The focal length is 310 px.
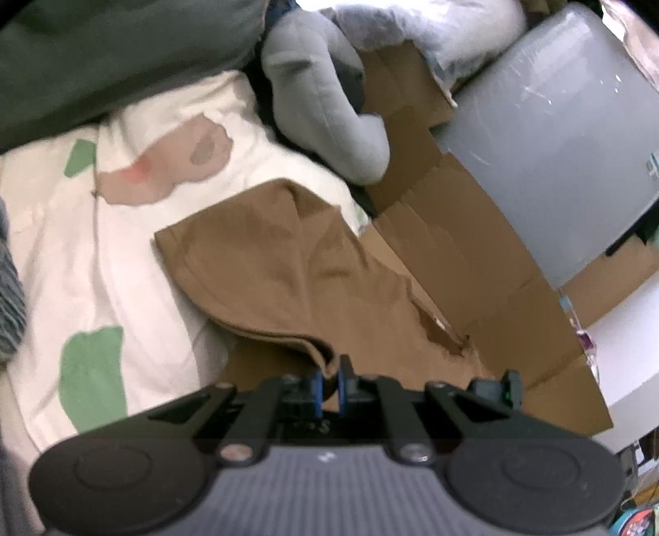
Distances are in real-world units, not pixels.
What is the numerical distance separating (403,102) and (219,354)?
45.0cm

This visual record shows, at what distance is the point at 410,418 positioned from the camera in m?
0.070

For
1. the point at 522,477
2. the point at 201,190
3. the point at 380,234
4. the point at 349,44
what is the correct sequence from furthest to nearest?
1. the point at 380,234
2. the point at 349,44
3. the point at 201,190
4. the point at 522,477

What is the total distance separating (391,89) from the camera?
16.31 inches

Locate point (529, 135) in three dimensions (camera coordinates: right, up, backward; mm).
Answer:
(341, 248, -401)

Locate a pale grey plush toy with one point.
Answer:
(321, 116)

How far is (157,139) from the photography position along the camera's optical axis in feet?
0.811

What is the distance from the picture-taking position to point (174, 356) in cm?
16.2

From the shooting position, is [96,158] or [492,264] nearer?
[96,158]

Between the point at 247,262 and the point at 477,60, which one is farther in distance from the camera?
the point at 477,60

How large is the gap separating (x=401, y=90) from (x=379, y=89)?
0.035 meters

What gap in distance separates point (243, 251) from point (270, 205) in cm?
5.2

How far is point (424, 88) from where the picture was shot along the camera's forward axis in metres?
0.406

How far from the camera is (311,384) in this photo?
0.099 metres

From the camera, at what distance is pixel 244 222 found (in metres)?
0.225

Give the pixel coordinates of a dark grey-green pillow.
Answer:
(115, 54)

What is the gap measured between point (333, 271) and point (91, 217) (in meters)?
0.235

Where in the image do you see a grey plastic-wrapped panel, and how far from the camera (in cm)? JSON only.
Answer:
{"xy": [552, 157], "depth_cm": 40.1}

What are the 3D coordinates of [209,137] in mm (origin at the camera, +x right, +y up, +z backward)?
(-126, 149, -276)

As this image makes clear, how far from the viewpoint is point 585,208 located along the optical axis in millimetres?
414
